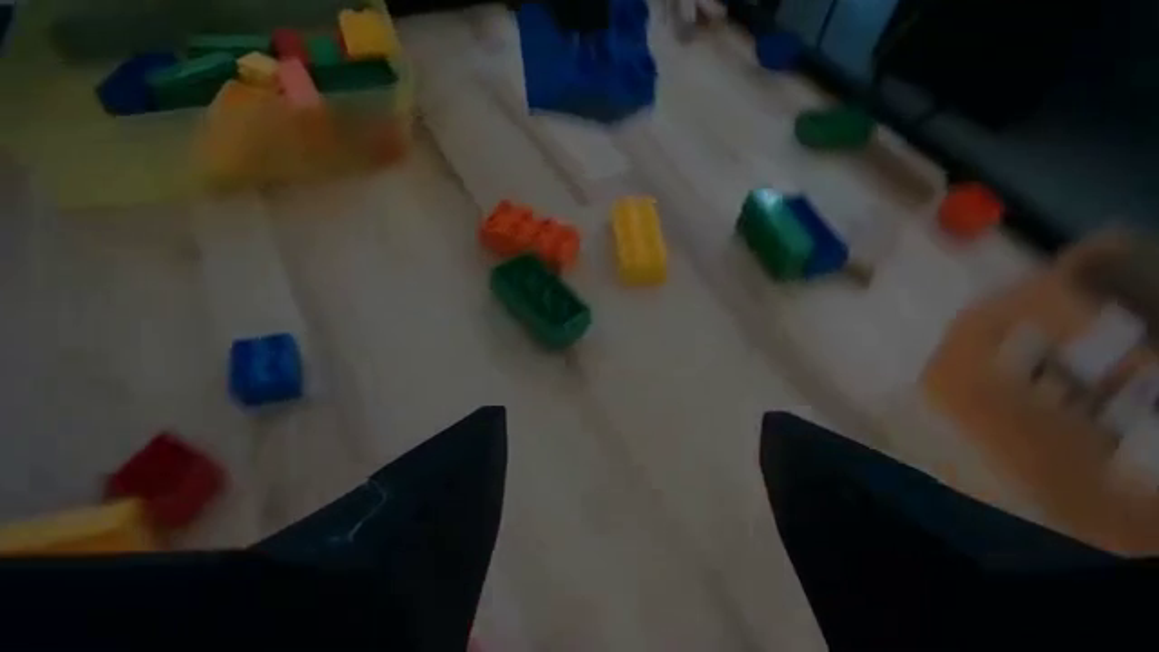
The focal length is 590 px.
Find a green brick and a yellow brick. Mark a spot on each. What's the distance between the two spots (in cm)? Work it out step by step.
Green brick: at (540, 301), depth ≈ 36.1 cm
Yellow brick: at (641, 252), depth ≈ 39.6 cm
Difference across the image ≈ 7.4 cm
Depth difference = 39.6 − 36.1 = 3.5 cm
Straight-line distance = √(difference across the image² + depth difference²) = √(7.4² + 3.5²) = 8.2 cm
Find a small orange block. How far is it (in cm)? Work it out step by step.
Pixel: (971, 209)
Opposite edges: (946, 198), (995, 226)
Size in pixels = √((995 − 946)² + (226 − 198)²) = 56 px
Real size ≈ 4.4 cm
Depth = focal length × real size ÷ size in pixels = 590 × 4.4 ÷ 56 = 46.4 cm
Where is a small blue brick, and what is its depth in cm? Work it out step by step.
Pixel: (263, 355)
Opposite edges: (266, 337), (266, 402)
Size in pixels = 402 − 337 = 65 px
Real size ≈ 3.6 cm
Depth = focal length × real size ÷ size in pixels = 590 × 3.6 ÷ 65 = 32.7 cm
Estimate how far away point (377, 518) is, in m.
0.07
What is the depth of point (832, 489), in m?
0.08
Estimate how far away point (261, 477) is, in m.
0.30
